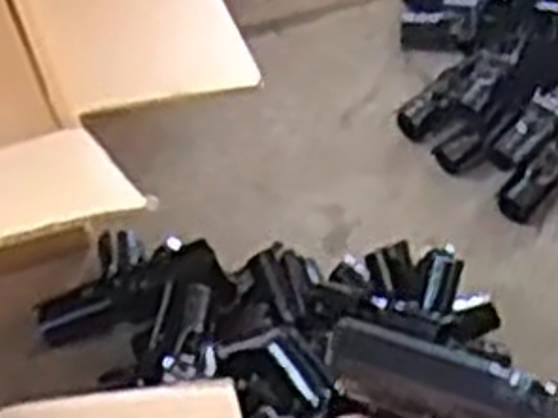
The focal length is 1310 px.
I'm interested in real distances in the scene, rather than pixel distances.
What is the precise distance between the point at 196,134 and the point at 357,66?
171 mm

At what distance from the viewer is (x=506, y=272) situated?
0.988 m

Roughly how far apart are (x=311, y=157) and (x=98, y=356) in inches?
10.11

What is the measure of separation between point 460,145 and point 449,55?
5.13 inches

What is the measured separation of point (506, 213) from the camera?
1.023m

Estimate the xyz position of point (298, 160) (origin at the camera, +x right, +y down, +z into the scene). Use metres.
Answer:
(0.016, -0.039, 1.069)

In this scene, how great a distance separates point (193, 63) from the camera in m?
0.956

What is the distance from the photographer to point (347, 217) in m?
1.015

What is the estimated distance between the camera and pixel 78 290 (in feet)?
3.040

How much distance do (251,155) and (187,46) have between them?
13.6 cm

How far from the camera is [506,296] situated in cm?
97.3

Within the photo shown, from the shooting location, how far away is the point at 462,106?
107.1 cm

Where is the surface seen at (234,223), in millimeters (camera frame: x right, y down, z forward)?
(-33, 11, 995)

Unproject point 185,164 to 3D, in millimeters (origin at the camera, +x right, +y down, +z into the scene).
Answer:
(-73, -35, 1046)

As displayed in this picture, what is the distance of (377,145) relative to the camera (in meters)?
1.085

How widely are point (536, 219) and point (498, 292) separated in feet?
0.271

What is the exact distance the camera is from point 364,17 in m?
1.198
